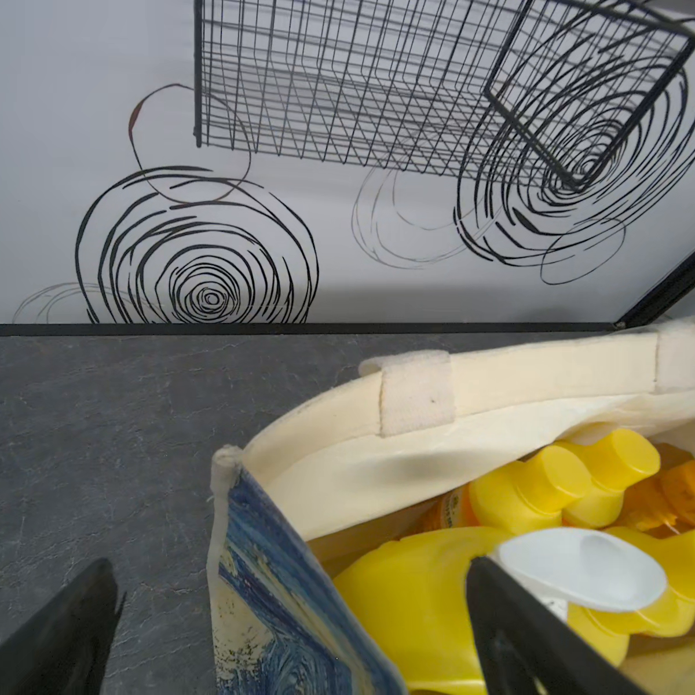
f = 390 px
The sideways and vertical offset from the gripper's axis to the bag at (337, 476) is 2.3 centimeters to the right and 4.5 centimeters down.
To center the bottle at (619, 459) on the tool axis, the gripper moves 18.7 centimeters to the right and 6.2 centimeters down.
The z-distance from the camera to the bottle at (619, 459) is 22.0 centimeters.
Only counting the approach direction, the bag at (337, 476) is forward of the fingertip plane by 7.8 centimeters.
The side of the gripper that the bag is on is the right.
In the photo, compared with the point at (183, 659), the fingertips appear higher.
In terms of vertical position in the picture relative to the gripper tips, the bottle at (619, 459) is further up.
